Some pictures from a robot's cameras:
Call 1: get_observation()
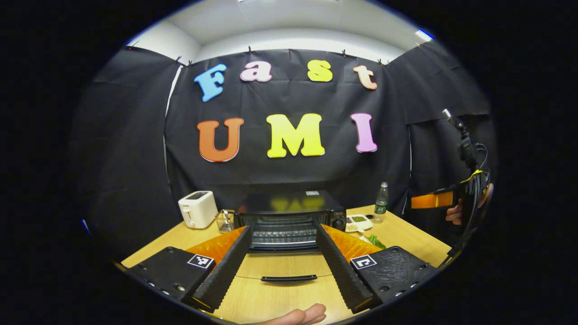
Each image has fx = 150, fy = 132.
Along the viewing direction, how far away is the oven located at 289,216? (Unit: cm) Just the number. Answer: 35.0
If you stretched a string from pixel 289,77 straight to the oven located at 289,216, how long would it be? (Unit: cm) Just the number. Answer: 91.9
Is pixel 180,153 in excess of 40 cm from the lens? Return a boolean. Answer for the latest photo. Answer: true
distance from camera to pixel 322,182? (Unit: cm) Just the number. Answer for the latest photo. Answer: 77.2
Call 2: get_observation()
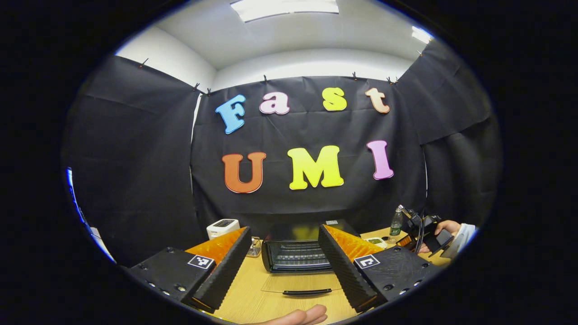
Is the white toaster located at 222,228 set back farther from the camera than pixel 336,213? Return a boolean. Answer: false
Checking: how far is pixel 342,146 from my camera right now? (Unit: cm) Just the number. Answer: 86.1
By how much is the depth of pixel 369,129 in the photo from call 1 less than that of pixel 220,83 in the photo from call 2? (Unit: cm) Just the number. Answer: 37.7
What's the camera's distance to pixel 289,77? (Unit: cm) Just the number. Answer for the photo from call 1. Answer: 78.8
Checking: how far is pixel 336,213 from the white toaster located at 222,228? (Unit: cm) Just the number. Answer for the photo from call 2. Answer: 60.3
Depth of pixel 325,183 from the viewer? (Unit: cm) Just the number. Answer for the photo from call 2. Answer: 81.1
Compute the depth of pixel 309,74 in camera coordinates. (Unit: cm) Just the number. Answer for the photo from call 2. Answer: 103.3
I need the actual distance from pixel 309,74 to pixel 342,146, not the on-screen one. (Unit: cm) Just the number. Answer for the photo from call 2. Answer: 82.0
